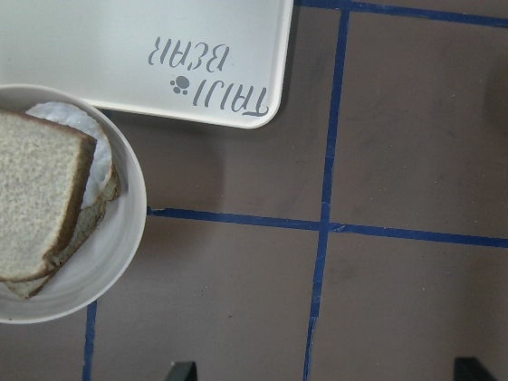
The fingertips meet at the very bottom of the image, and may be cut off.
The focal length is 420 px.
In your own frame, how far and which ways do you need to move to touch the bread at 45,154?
The arm brings its fingertips to the bread at 45,154 by translating the gripper 8.2 in left, 3.5 in up and 7.3 in forward.
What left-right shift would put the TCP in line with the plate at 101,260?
The side offset from the fingertips to the plate at 101,260 works out to 7.8 in left.
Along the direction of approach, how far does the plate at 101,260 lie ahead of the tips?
The forward offset of the plate at 101,260 from the gripper's fingertips along the approach axis is 9.8 in.
